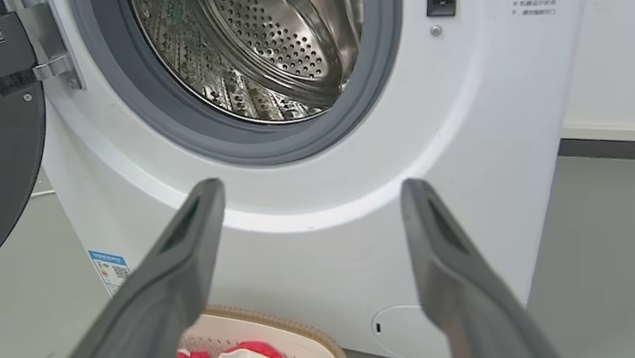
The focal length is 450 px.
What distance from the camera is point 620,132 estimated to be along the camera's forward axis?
921 mm

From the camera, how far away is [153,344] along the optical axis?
2.83 inches

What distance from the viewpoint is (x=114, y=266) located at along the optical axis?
673mm

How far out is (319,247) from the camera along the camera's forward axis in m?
0.518

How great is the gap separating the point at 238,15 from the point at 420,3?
532 mm

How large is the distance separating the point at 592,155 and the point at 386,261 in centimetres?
72.5

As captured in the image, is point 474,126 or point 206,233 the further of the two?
point 474,126

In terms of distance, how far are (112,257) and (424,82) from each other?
52.2 cm

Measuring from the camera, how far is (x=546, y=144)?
0.375 metres

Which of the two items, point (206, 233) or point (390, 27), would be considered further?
point (390, 27)

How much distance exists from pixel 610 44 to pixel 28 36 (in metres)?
0.963

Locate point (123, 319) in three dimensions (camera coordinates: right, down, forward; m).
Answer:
(-0.032, 0.023, 0.073)

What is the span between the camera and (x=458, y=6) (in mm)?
351

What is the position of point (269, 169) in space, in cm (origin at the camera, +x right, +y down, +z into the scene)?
(-5.5, -1.1, 49.9)

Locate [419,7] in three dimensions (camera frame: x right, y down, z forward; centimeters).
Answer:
(8.2, -14.0, 36.1)

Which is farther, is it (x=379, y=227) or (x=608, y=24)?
(x=608, y=24)

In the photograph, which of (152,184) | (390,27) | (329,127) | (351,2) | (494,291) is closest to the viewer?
(494,291)

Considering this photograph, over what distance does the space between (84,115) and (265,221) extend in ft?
0.848

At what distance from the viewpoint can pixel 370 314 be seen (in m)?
0.563

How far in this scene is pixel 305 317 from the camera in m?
0.602

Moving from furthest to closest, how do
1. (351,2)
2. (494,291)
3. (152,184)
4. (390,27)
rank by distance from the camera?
1. (351,2)
2. (152,184)
3. (390,27)
4. (494,291)

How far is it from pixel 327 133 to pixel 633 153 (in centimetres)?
82.3

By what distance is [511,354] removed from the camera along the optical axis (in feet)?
0.220
